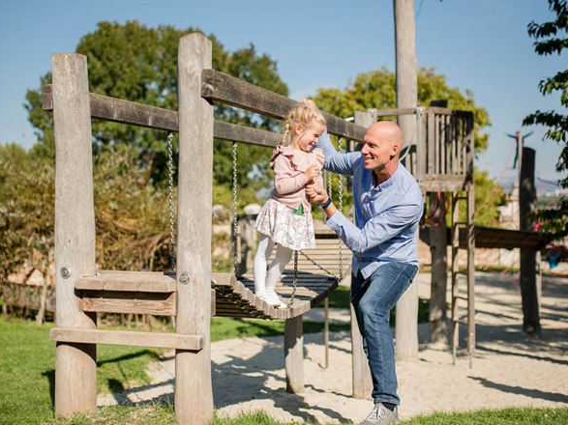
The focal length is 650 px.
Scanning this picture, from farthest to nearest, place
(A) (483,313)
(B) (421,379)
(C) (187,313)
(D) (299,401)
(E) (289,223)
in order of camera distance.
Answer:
1. (A) (483,313)
2. (B) (421,379)
3. (D) (299,401)
4. (E) (289,223)
5. (C) (187,313)

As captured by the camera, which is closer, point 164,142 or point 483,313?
point 483,313

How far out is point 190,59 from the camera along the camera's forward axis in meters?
4.12

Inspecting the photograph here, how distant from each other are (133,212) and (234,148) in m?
7.34

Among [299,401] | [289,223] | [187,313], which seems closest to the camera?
[187,313]

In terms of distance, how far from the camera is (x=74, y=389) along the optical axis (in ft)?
14.5

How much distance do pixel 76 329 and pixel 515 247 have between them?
31.6 feet

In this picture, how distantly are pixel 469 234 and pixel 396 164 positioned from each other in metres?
5.59

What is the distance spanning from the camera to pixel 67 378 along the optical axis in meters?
4.42

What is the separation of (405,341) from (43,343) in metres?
5.40

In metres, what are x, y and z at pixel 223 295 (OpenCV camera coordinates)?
(-0.42, 0.56, 4.41)

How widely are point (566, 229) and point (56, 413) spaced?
7947 mm

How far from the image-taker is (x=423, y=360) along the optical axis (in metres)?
9.85

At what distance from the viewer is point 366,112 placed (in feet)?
25.6

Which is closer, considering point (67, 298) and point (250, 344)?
point (67, 298)

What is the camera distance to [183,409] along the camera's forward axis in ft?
13.8

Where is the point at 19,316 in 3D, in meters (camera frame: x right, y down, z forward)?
(-5.43, 2.14, 13.14)

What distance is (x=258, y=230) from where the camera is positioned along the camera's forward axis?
5012 mm

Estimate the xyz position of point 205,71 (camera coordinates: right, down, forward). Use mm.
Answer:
(-500, -898, 4115)

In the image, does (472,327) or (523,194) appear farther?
(523,194)

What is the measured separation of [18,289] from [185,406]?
9.84m

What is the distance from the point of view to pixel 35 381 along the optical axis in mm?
6963

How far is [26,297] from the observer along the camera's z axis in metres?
12.8
